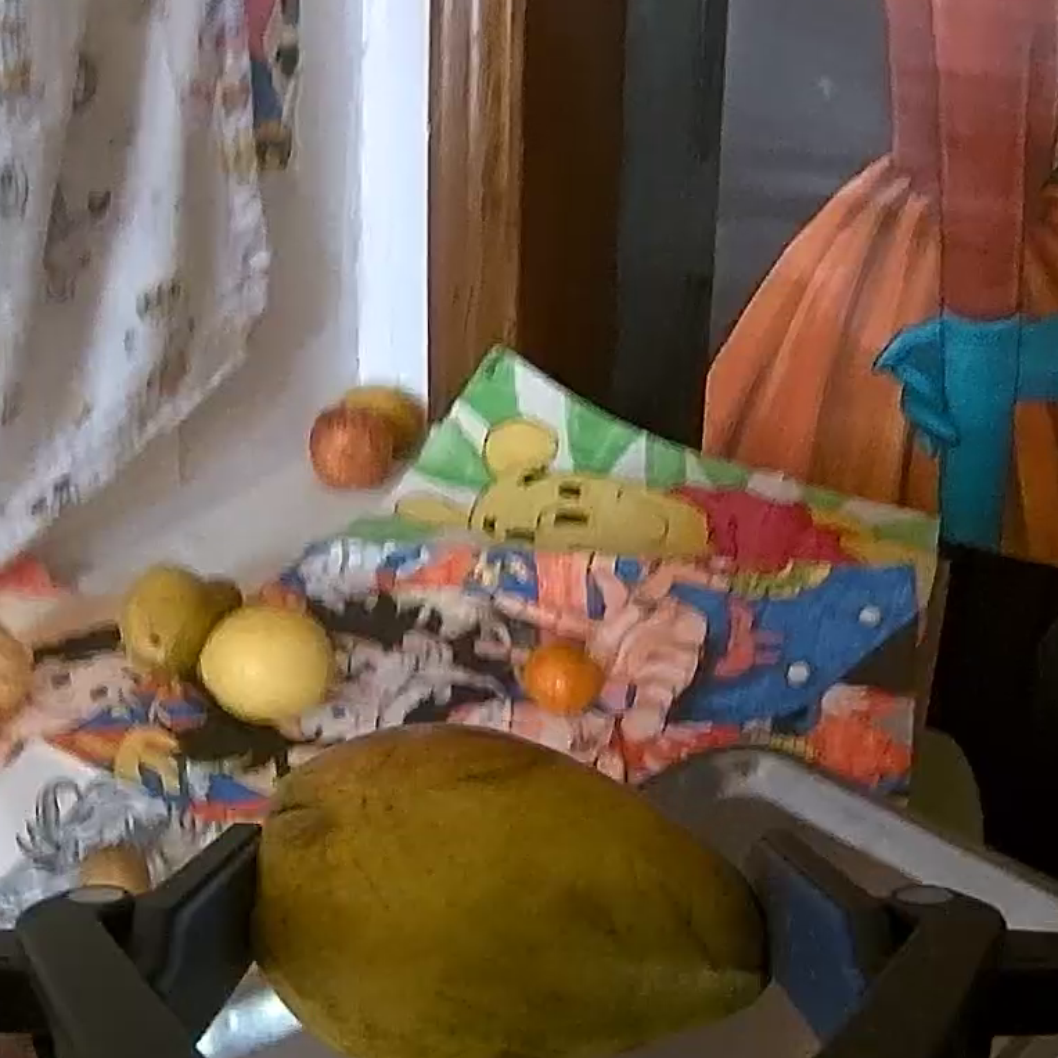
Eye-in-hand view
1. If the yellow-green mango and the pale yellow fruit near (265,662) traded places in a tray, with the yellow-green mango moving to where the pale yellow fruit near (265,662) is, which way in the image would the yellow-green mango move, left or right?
left
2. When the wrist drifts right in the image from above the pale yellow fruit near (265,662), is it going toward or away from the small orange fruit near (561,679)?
toward
